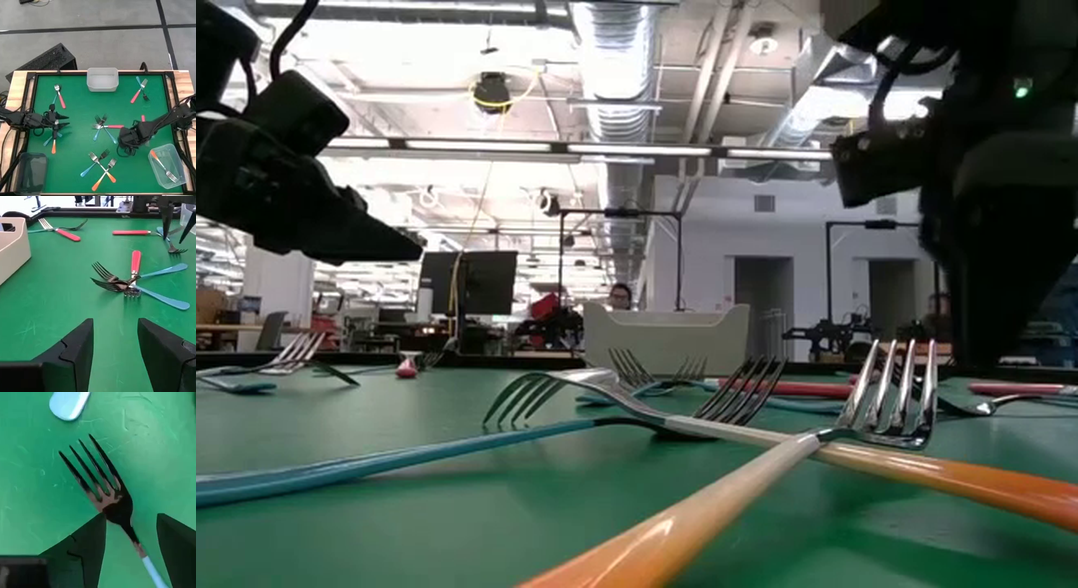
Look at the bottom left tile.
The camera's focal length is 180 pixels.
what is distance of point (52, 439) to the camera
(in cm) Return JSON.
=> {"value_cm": 11.8}
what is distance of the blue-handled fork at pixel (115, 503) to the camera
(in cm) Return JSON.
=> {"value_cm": 12.5}
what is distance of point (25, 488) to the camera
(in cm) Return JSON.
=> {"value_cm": 12.6}
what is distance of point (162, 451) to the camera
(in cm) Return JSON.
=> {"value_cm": 11.7}
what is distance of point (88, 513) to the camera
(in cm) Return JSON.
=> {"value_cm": 12.7}
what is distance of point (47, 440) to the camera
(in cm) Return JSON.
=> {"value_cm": 11.9}
